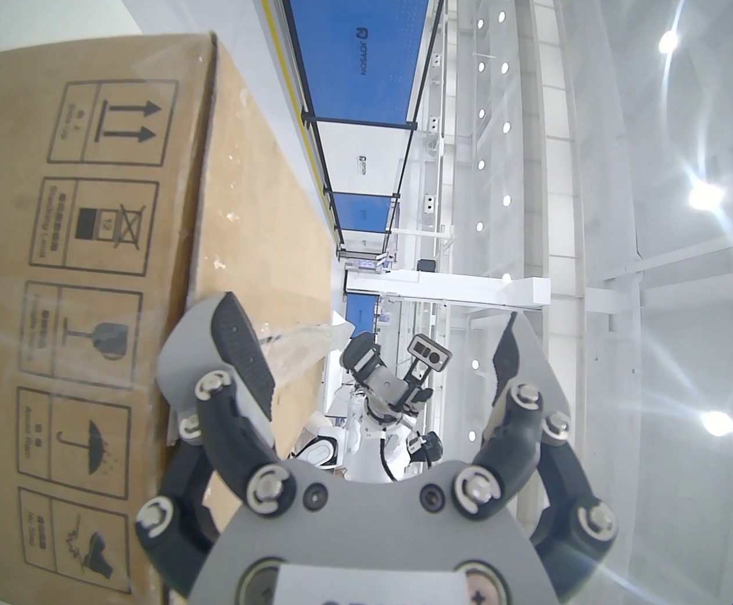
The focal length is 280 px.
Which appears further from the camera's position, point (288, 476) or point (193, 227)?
point (193, 227)

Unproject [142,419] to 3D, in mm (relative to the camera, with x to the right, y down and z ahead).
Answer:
(-73, 38, 88)

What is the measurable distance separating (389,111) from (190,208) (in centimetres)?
327.1

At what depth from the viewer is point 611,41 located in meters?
3.613

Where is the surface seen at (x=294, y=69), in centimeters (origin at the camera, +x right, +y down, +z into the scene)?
(-65.8, -209.6, 241.9)

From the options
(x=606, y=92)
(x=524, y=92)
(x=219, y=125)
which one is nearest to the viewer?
(x=219, y=125)

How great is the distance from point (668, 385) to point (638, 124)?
3471mm

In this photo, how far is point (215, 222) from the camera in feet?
0.358

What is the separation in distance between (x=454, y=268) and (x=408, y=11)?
5.181 m

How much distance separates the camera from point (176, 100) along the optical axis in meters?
0.096

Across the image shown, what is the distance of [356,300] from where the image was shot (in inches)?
287.62

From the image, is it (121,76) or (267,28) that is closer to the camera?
(121,76)

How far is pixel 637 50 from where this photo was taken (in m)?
3.200

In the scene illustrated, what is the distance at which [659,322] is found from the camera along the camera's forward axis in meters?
3.237

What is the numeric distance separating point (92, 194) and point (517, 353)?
0.160 m

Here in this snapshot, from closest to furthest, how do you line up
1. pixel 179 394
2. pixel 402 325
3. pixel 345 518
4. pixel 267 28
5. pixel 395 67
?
pixel 345 518 < pixel 179 394 < pixel 267 28 < pixel 395 67 < pixel 402 325

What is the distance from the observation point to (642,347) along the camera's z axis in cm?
342.5

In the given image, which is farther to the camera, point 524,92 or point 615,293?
point 524,92

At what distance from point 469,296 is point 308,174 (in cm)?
347.1

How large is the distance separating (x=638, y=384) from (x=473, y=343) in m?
3.171

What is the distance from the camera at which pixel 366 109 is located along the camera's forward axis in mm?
2746

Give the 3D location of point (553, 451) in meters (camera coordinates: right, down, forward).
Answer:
(0.053, 0.042, 0.075)

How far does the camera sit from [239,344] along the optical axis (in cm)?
9.6
